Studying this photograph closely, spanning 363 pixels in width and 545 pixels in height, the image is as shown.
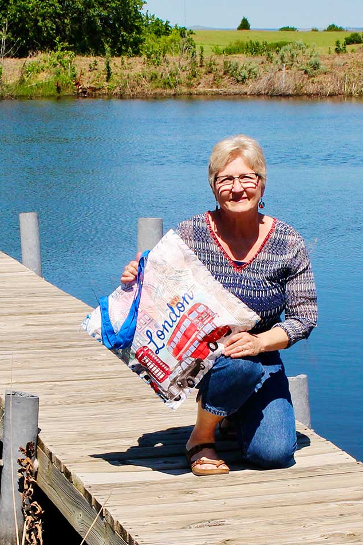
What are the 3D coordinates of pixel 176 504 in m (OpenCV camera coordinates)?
(-0.02, 1.02, 4.80)

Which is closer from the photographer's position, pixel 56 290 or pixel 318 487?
pixel 318 487

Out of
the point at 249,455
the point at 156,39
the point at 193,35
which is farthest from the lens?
the point at 193,35

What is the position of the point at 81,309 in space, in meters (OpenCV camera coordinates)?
(-0.83, 0.31, 9.22)

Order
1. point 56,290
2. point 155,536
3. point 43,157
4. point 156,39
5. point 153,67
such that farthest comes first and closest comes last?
point 156,39
point 153,67
point 43,157
point 56,290
point 155,536

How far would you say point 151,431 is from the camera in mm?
5979

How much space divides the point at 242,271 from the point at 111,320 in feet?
2.06

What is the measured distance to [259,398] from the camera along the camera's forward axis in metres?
5.12

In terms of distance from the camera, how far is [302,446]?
5.67 meters

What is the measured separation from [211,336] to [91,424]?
165 cm

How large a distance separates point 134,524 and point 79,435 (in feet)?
4.76

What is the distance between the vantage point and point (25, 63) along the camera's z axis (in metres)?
45.8

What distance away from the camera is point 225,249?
4.96m

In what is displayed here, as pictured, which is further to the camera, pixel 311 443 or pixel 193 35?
pixel 193 35

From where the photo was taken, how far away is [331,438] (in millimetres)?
8694

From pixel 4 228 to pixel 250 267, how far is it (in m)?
12.4

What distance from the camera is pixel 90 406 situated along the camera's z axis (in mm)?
6557

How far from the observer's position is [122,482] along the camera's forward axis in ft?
16.8

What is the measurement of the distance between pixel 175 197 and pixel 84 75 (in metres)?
27.1

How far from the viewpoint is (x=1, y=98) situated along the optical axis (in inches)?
1679

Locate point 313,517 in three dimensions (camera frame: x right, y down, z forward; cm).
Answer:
(57, 104, 466)

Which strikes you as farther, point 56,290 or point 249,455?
point 56,290

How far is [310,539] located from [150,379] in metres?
1.01
